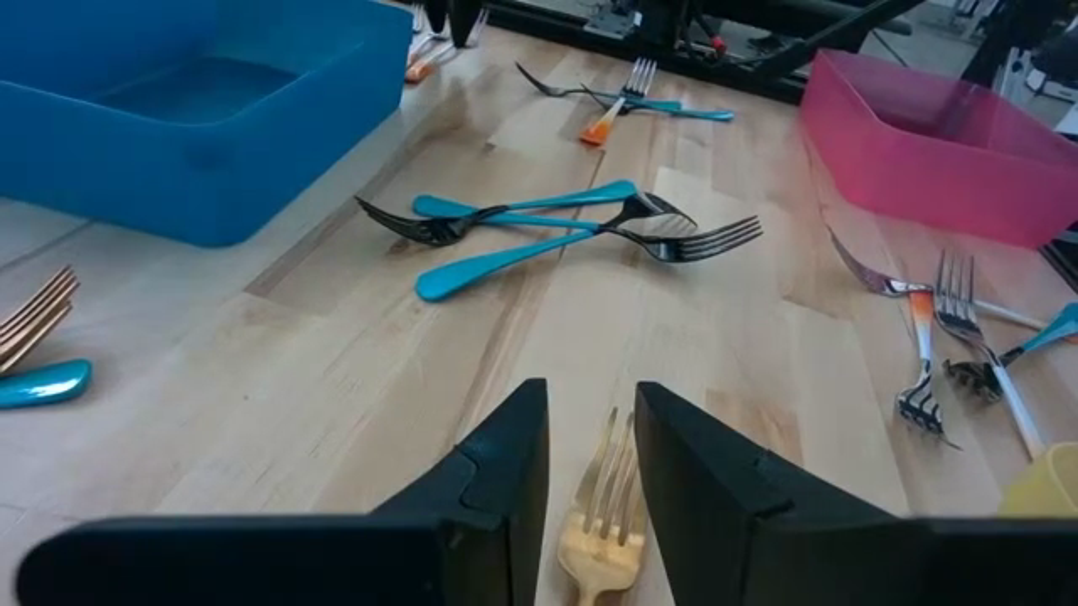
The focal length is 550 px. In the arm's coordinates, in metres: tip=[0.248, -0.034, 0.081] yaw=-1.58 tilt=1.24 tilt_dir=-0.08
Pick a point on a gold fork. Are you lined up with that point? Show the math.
Gold fork: pixel (603, 531)
Going straight down, the gripper lands at: (515, 604)
Gap right in the image: about 0.030 m
Gap up in the image: about 0.025 m
Image right, in the arm's axes = (cos(yaw), sin(yaw)) = (cos(-1.58), sin(-1.58)) = (-0.009, -1.000)
Image up, in the arm's axes = (-sin(yaw), cos(yaw)) = (1.000, -0.009)
Move = gap right * image right + gap up * image up = 0.030 * (-0.009, -1.000) + 0.025 * (1.000, -0.009) = (0.025, -0.030) m
Target = tip + move = (0.248, -0.034) + (0.025, -0.030) = (0.273, -0.064) m
Length of the move = sqrt(0.025^2 + (-0.030)^2) = 0.039 m
Lined up (within 0.02 m)? 0.039 >= 0.02, so no
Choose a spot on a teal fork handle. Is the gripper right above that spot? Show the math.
Teal fork handle: pixel (447, 278)
Going straight down, the gripper lands at: (515, 604)
Gap right in the image: about -0.043 m
Gap up in the image: about 0.150 m
Image right, in the arm's axes = (cos(yaw), sin(yaw)) = (cos(-1.58), sin(-1.58)) = (-0.009, -1.000)
Image up, in the arm's axes = (-sin(yaw), cos(yaw)) = (1.000, -0.009)
Move = gap right * image right + gap up * image up = -0.043 * (-0.009, -1.000) + 0.150 * (1.000, -0.009) = (0.150, 0.042) m
Target = tip + move = (0.248, -0.034) + (0.150, 0.042) = (0.398, 0.008) m
Length of the move = sqrt(0.150^2 + 0.042^2) = 0.156 m
Lined up (within 0.02 m)? 0.156 >= 0.02, so no
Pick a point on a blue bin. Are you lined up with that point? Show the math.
Blue bin: pixel (186, 103)
Going straight down, the gripper lands at: (515, 604)
Gap right in the image: about -0.252 m
Gap up in the image: about 0.315 m
Image right, in the arm's axes = (cos(yaw), sin(yaw)) = (cos(-1.58), sin(-1.58)) = (-0.009, -1.000)
Image up, in the arm's axes = (-sin(yaw), cos(yaw)) = (1.000, -0.009)
Move = gap right * image right + gap up * image up = -0.252 * (-0.009, -1.000) + 0.315 * (1.000, -0.009) = (0.317, 0.249) m
Target = tip + move = (0.248, -0.034) + (0.317, 0.249) = (0.565, 0.215) m
Length of the move = sqrt(0.317^2 + 0.249^2) = 0.403 m
Lined up (within 0.02 m)? 0.403 >= 0.02, so no
